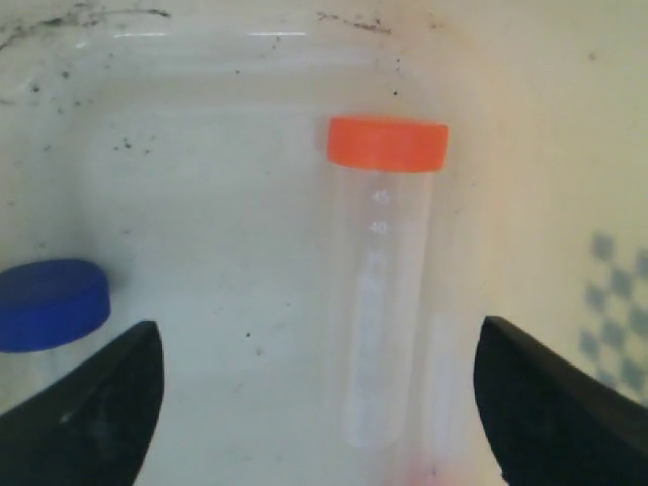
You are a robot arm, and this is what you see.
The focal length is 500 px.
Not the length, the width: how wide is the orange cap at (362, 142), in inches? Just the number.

0.6

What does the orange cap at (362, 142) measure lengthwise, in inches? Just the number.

1.4

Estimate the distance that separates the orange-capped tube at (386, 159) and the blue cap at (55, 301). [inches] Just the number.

3.9

